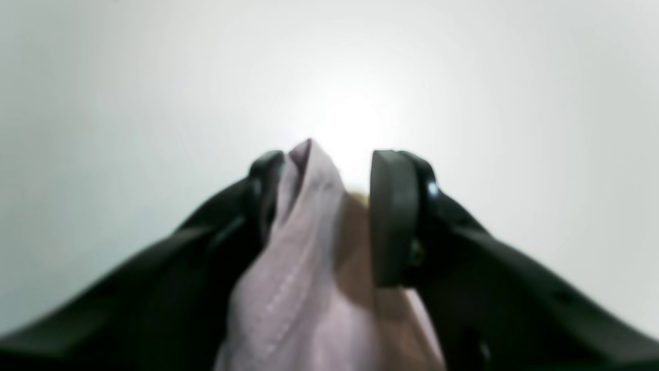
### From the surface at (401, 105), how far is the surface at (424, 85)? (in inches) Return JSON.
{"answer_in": 0.6}

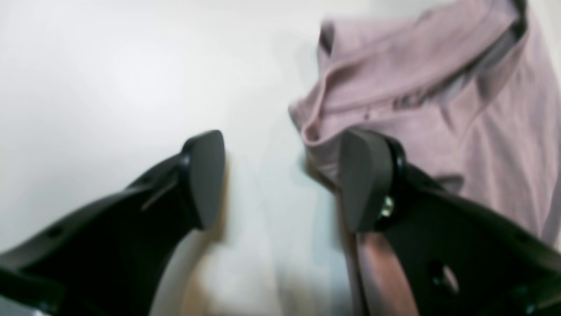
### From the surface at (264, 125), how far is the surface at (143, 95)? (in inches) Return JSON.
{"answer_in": 2.4}

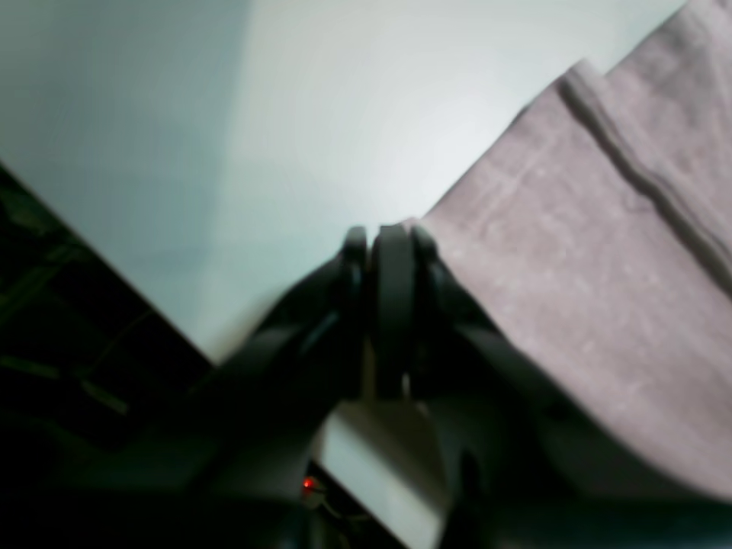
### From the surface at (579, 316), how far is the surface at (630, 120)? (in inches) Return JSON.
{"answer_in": 3.7}

